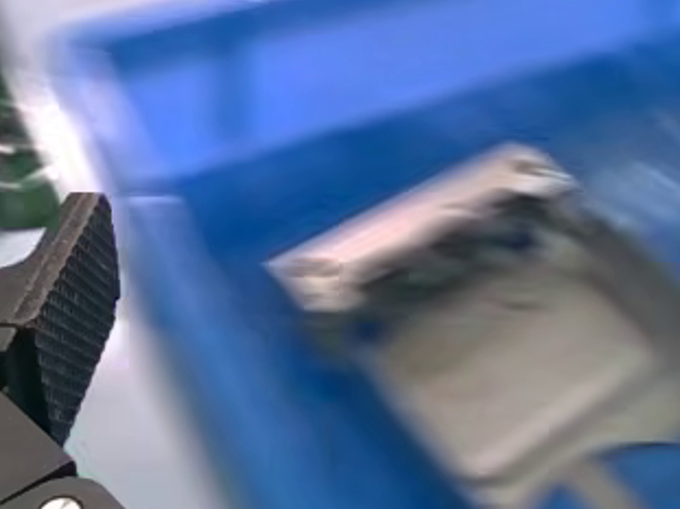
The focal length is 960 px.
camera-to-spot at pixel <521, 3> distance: 39.9 cm
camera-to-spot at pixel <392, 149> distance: 38.3 cm
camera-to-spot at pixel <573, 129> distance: 39.9 cm
